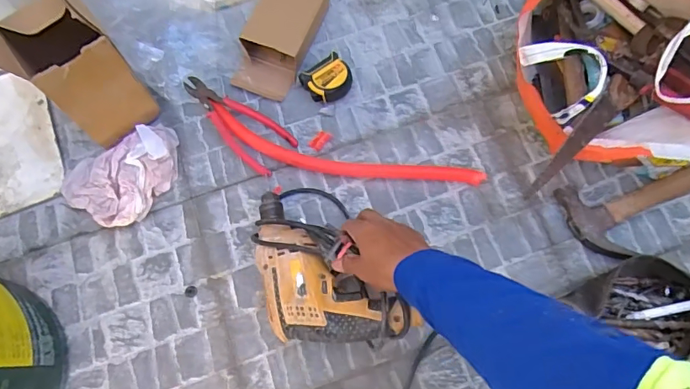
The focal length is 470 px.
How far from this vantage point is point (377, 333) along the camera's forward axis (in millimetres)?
514

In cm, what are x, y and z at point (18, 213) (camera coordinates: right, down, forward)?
(-46.4, 2.7, 66.9)

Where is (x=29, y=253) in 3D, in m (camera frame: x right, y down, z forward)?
(-0.442, 0.083, 0.662)

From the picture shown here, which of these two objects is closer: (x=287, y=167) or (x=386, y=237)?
(x=386, y=237)

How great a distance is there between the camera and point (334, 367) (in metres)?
0.61

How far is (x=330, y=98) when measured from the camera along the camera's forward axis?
27.49 inches

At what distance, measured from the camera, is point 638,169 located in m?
0.66

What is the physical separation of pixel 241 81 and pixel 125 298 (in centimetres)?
35.6

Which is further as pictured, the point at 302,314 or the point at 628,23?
the point at 628,23

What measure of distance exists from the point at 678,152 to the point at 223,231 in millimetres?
580

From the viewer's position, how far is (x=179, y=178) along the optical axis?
0.69m

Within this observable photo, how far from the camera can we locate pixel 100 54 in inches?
21.85

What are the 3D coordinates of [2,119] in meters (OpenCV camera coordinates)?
(-0.516, -0.114, 0.712)

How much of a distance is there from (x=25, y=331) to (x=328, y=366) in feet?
1.16

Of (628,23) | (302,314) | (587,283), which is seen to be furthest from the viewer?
(628,23)

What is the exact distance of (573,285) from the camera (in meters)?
0.63

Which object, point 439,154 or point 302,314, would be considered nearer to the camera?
point 302,314

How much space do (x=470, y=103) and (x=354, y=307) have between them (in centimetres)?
37.1

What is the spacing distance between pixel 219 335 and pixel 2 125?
46.4 cm

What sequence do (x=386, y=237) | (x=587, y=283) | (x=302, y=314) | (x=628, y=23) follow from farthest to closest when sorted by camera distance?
(x=628, y=23), (x=587, y=283), (x=302, y=314), (x=386, y=237)

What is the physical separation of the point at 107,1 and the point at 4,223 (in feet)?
1.13

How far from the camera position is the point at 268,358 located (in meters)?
0.60

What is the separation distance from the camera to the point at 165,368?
60.6 centimetres
